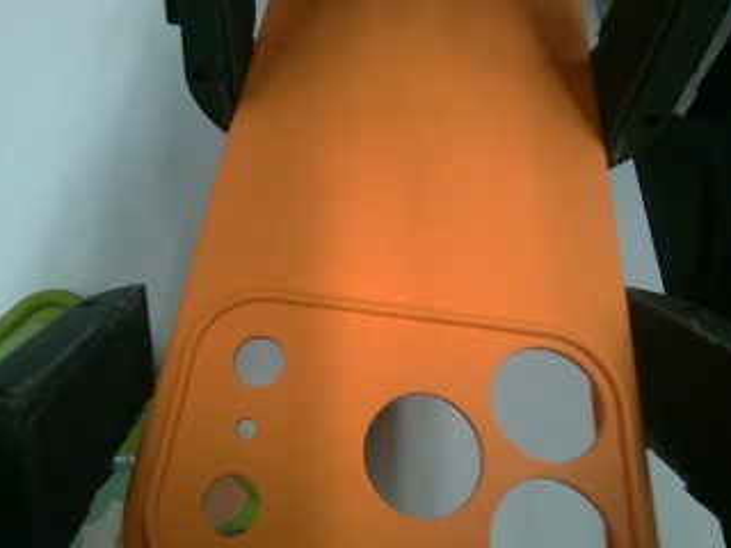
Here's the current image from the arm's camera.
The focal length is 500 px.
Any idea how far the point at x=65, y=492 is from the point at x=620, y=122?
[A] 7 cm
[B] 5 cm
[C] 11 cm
[C] 11 cm
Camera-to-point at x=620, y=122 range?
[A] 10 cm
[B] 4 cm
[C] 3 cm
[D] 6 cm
[A] 10 cm
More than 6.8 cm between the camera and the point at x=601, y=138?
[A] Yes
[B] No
[A] Yes
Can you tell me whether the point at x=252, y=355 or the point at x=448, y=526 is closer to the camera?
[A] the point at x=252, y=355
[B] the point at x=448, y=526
[B] the point at x=448, y=526
